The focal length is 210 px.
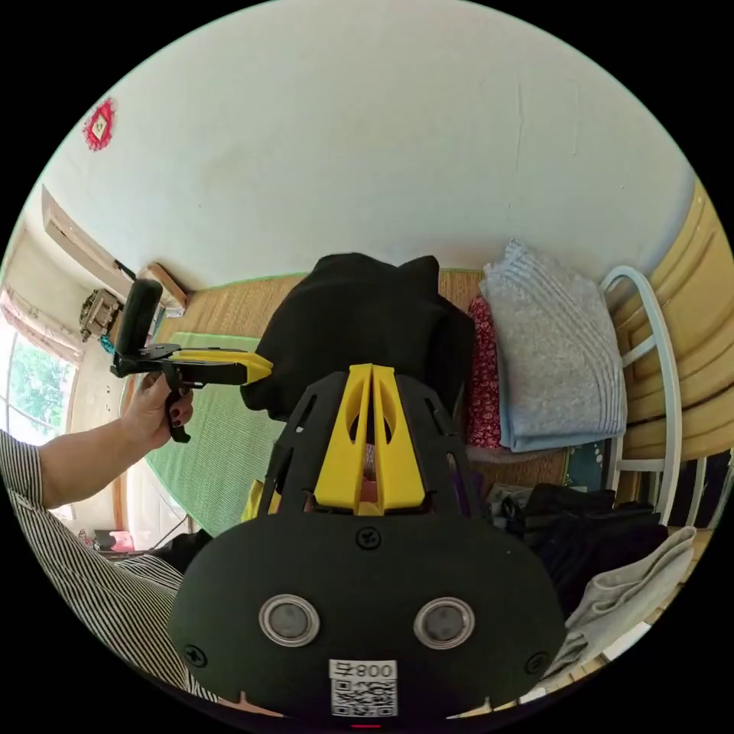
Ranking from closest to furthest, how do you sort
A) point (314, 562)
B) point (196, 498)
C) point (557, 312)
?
point (314, 562) < point (557, 312) < point (196, 498)

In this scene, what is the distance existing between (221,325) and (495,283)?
0.665 m

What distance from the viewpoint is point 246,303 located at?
52.8 cm

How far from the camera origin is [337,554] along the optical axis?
0.041 meters

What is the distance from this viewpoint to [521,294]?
22.2cm

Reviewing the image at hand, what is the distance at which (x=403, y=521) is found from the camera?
0.159ft

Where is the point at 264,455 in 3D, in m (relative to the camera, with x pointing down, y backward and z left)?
(0.145, -0.339, 0.187)

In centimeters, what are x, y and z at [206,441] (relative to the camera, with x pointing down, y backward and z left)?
(14.8, -37.7, 35.8)

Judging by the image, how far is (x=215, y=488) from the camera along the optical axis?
332 mm

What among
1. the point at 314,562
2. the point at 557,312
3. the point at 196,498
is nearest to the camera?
the point at 314,562

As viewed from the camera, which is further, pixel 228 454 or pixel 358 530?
pixel 228 454

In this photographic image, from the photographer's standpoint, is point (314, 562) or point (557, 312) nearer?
point (314, 562)

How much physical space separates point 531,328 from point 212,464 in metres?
0.590

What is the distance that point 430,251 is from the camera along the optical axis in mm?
377

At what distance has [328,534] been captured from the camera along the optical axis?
4.5 cm

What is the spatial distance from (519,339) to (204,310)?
0.852m

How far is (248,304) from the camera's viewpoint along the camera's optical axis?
0.523 m

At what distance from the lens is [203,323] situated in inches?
22.13

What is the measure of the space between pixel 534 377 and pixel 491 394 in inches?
2.64

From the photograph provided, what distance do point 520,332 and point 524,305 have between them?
39 mm

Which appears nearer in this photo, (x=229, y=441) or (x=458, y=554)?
(x=458, y=554)

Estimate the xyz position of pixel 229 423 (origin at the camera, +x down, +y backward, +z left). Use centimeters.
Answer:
(10.3, -37.9, 28.6)

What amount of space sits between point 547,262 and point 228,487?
2.134ft
